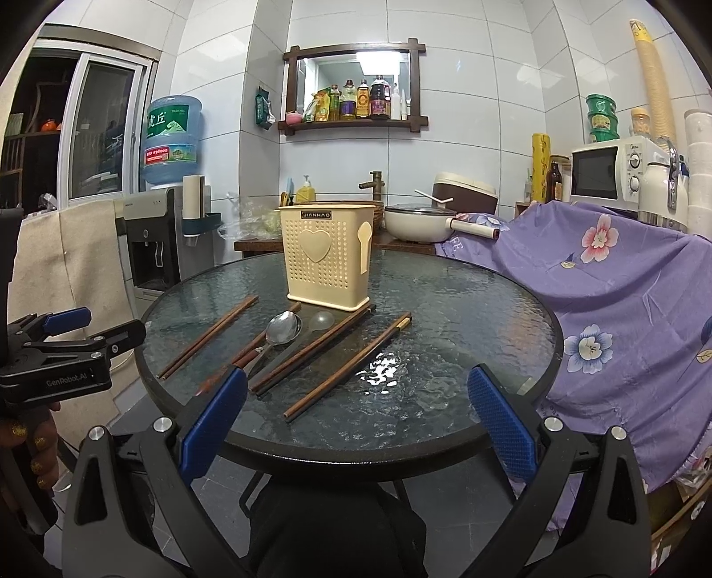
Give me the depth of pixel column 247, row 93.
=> around 924 mm
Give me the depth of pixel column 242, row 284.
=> around 540 mm
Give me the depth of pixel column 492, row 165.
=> around 1197 mm
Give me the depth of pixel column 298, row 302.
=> around 434 mm
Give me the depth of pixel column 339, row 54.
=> around 1110 mm
